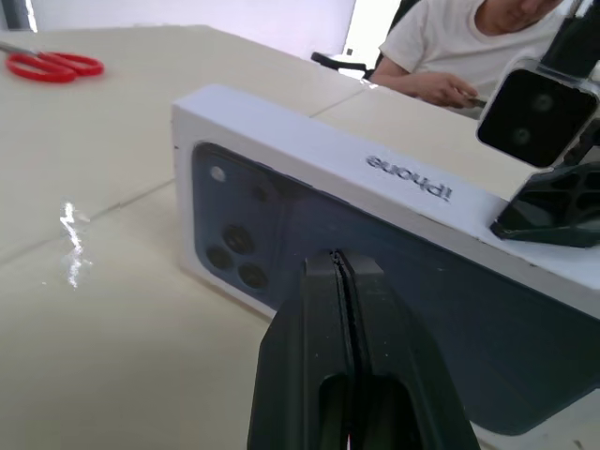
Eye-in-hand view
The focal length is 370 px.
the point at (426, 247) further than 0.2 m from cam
no
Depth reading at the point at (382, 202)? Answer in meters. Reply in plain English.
The point at (382, 202) has a depth from the camera of 0.123 m.
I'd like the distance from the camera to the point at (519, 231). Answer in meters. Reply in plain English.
In this image, the depth of the point at (519, 231) is roughly 0.111 m.
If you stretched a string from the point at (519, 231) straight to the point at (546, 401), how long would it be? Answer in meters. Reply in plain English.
The segment joining the point at (519, 231) and the point at (546, 401) has a length of 0.065 m.
